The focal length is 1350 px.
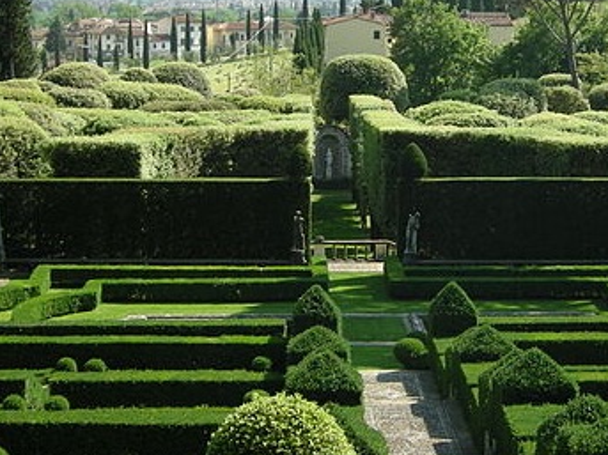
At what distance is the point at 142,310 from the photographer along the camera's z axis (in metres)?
30.5

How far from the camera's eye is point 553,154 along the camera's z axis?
1481 inches

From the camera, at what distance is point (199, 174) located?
41358 millimetres

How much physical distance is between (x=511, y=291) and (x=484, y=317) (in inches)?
222

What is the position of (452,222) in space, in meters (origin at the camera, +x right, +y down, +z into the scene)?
(3.96, -0.14, 35.73)

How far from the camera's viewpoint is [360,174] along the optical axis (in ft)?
161

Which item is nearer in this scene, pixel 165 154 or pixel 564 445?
pixel 564 445

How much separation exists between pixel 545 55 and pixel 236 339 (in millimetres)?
57623

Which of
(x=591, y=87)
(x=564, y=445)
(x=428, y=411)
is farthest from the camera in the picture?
(x=591, y=87)

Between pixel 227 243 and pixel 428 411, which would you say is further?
pixel 227 243

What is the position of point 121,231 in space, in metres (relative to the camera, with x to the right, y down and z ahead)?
(-4.79, 0.10, 36.31)

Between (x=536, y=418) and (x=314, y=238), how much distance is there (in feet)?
86.7

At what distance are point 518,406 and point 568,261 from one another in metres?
17.6

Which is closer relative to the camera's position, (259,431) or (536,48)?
(259,431)

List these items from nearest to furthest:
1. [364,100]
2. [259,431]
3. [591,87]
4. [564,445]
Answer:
[259,431], [564,445], [364,100], [591,87]

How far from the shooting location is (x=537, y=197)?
3551 centimetres

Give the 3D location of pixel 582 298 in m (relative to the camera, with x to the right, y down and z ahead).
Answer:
(6.64, 1.69, 31.79)

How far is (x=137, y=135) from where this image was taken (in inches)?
1561

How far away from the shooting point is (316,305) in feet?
78.5

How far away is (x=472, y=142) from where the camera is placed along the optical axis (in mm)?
38413

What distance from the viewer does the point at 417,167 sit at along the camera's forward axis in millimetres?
35815

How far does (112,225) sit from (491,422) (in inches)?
738

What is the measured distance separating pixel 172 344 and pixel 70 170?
15574 millimetres
